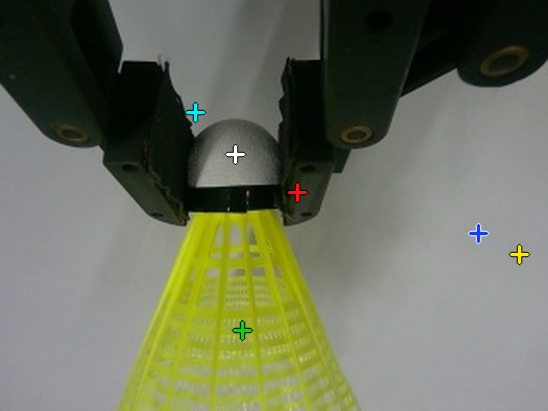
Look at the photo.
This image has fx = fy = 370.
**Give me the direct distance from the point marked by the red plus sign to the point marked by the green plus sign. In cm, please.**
3.4

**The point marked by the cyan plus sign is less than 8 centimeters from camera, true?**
No

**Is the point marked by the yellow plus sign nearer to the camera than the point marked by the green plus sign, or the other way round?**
point marked by the green plus sign

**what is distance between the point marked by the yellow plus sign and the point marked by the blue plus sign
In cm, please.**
2.3

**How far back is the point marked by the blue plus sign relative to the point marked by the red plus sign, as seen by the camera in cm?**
7.9

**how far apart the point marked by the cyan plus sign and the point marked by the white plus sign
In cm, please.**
6.7

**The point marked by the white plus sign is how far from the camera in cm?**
9.3

